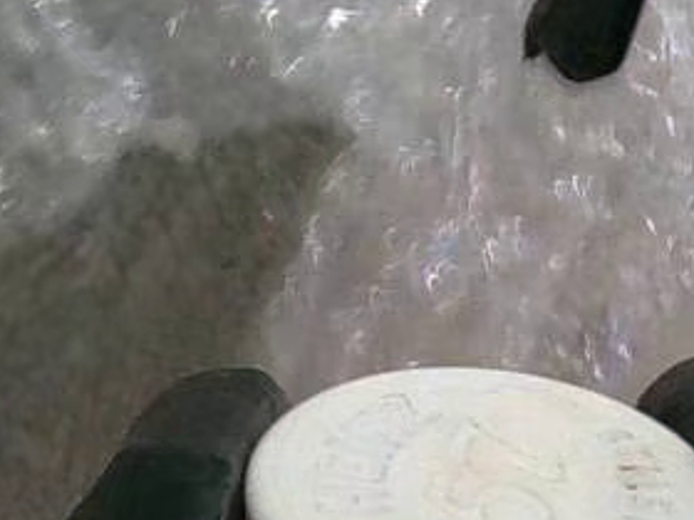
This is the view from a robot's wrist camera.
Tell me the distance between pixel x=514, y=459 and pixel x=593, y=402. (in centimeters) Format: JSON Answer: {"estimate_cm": 1.3}
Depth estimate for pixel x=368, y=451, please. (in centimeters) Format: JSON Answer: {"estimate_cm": 7.7}
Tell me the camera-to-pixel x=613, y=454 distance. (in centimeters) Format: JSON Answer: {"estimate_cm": 7.8}
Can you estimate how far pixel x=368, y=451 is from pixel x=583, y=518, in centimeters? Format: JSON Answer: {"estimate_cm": 1.7}
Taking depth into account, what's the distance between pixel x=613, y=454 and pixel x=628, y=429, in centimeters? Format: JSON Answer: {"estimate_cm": 0.5}
